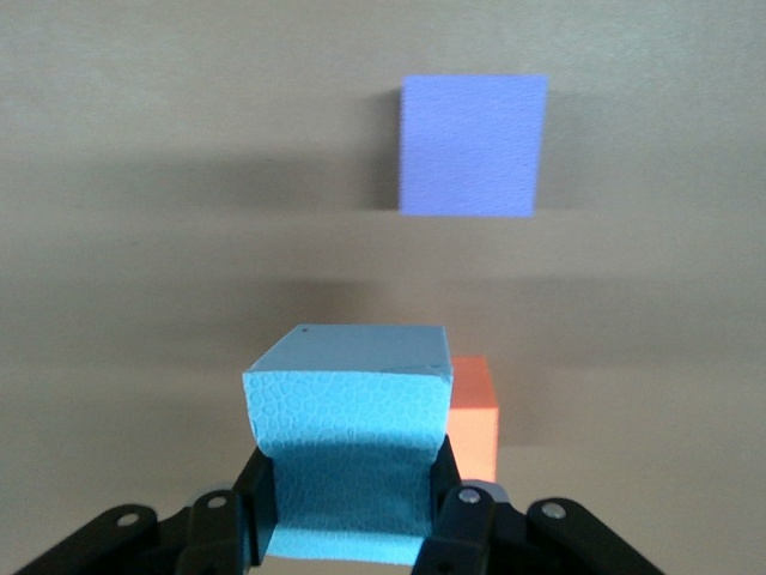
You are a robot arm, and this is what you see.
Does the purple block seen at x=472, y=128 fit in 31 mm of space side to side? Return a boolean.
false

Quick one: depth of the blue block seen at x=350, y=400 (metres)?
Around 0.131 m.

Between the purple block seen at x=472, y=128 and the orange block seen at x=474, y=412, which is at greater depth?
The orange block is the farther one.

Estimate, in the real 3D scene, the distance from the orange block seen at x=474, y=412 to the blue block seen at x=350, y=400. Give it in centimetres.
About 13.8 cm, straight-line.

